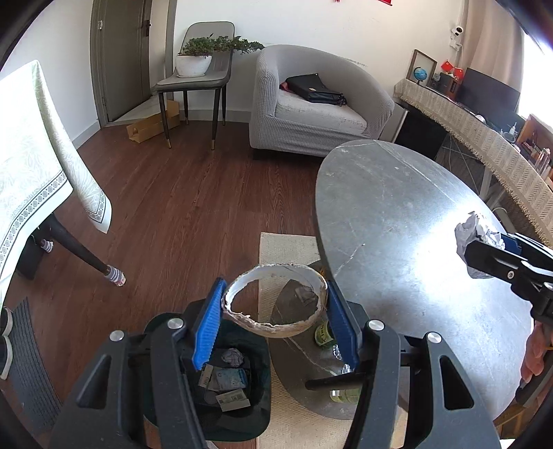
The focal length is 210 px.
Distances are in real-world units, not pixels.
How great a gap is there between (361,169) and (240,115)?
4.884 feet

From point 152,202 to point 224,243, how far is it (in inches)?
16.41

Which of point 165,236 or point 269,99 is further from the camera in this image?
point 269,99

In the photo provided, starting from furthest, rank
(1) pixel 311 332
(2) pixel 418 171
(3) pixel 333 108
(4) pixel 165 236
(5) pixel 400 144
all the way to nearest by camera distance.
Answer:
(5) pixel 400 144, (3) pixel 333 108, (4) pixel 165 236, (1) pixel 311 332, (2) pixel 418 171

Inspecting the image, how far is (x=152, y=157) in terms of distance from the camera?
1076 mm

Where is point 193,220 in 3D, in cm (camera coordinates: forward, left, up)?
(81.6, 32.7, 3.3)

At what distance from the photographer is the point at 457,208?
0.25 m

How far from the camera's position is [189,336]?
7.0cm

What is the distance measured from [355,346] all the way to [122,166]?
138.6cm

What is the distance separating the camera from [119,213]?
0.78 m

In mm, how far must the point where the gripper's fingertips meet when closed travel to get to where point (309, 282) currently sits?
23

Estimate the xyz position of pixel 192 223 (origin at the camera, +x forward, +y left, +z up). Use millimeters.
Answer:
(805, 328, 20)

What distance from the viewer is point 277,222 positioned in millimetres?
874

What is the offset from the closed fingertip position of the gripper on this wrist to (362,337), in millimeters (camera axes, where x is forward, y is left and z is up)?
(-58, -36, -9)

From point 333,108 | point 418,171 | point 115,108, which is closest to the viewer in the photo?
point 418,171

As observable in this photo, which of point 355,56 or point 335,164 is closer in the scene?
point 335,164

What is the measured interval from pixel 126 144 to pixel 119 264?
1.02m

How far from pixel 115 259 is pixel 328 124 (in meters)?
1.10

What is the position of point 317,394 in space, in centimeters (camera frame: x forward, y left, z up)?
(37.1, -9.9, -38.0)

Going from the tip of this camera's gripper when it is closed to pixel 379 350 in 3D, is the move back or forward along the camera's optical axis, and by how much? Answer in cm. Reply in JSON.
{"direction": "back", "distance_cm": 7.1}

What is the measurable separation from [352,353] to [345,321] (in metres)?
0.02

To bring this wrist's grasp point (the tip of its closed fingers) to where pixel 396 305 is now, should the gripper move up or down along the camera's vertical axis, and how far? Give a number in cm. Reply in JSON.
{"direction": "down", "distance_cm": 2.2}

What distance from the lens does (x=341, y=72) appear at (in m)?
1.02

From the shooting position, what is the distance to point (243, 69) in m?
1.16

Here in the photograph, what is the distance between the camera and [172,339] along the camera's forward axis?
0.07 metres

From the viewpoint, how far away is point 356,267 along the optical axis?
15.1 cm

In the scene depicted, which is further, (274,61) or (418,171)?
(274,61)
